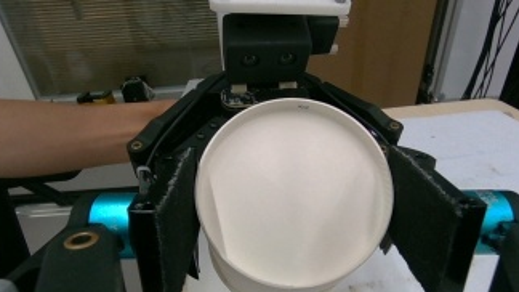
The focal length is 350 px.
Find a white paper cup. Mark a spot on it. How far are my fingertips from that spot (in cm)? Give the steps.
Where the fingertips would meet: pixel (291, 212), depth ~ 11.2 cm
White paper cup: pixel (295, 196), depth ~ 10.0 cm
Forward = object depth - fingertip depth = 10.0 - 11.2 = -1.2 cm
Right of the fingertips ~ 0.0 cm
Down from the fingertips ~ -0.5 cm
Straight-line distance = sqrt(forward**2 + right**2 + down**2) = sqrt((-1.2)**2 + 0.0**2 + (-0.5)**2) = 1.3 cm
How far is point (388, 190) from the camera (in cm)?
9.7
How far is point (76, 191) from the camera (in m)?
1.64
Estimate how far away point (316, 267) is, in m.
0.09
